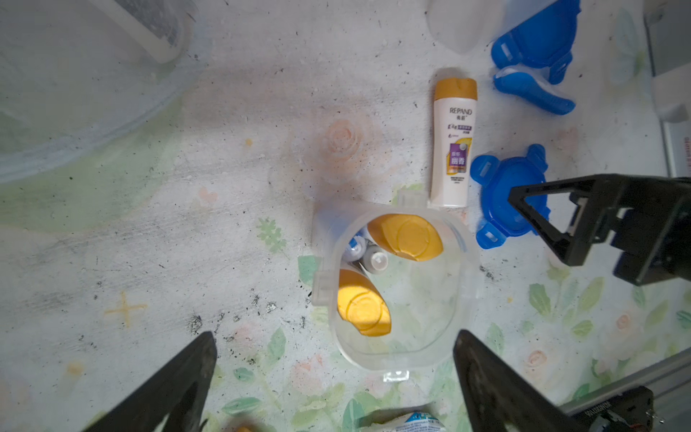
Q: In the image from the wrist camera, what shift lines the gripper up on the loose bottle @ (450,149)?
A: Right 4.4in and up 1.1in
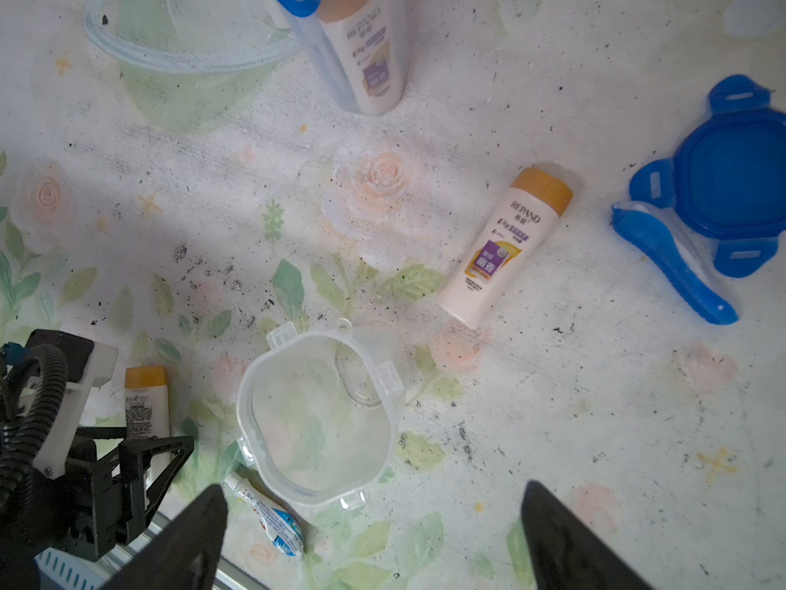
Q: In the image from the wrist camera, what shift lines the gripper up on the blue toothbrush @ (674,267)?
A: Right 8.5in and up 0.3in
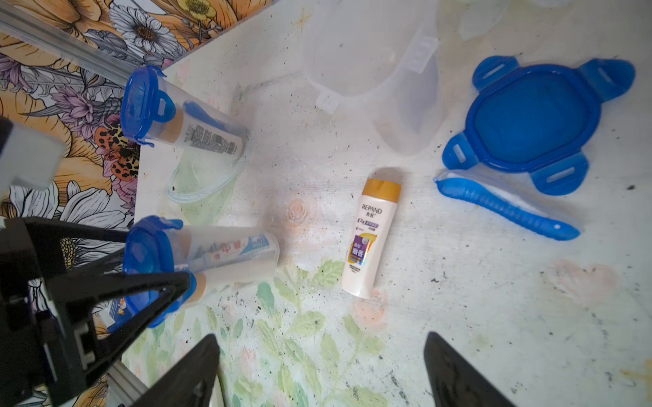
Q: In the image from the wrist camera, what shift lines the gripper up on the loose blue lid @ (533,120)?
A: Right 7.1in and up 2.6in
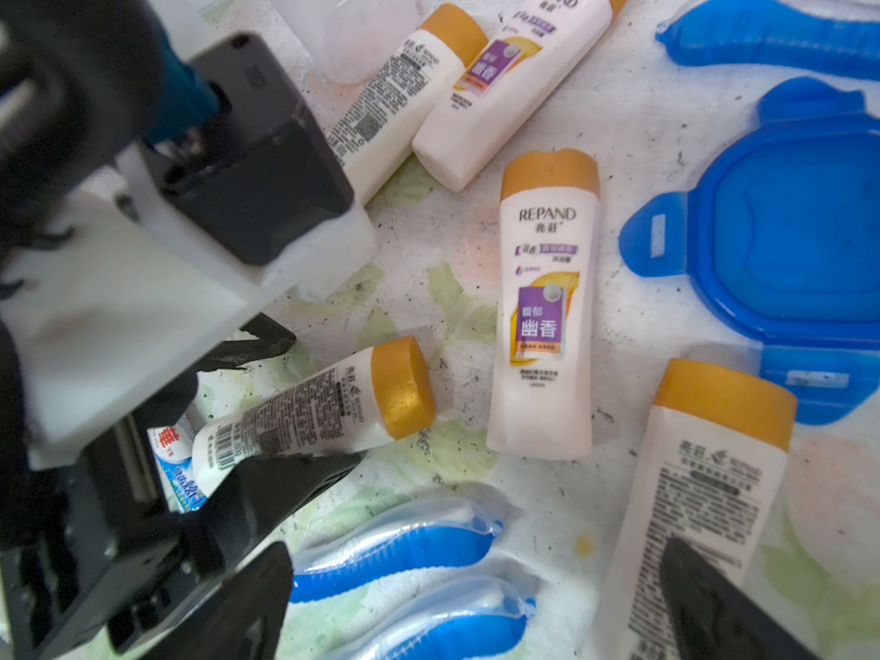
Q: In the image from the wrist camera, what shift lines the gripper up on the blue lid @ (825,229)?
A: Right 5.0in and up 2.5in
